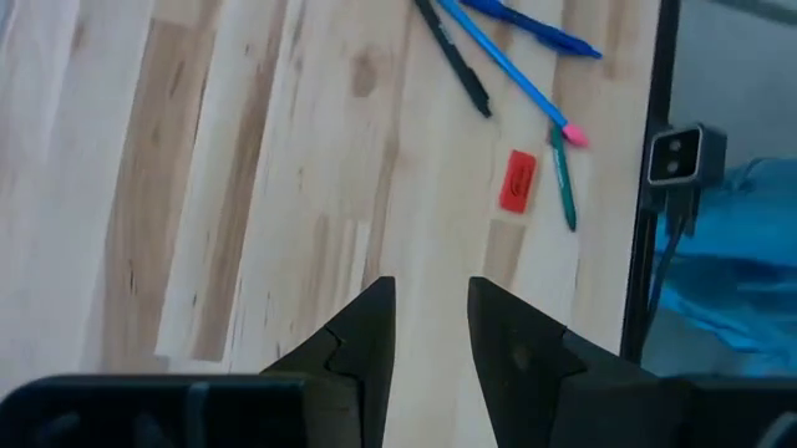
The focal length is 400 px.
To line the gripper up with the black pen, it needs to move forty-two millimetres to the right.
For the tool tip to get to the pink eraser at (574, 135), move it one hundred thirty-two millimetres to the right, fourteen millimetres up and two hundred forty-three millimetres forward.
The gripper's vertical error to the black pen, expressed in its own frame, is fifty-six millimetres up.
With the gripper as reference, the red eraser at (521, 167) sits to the right.
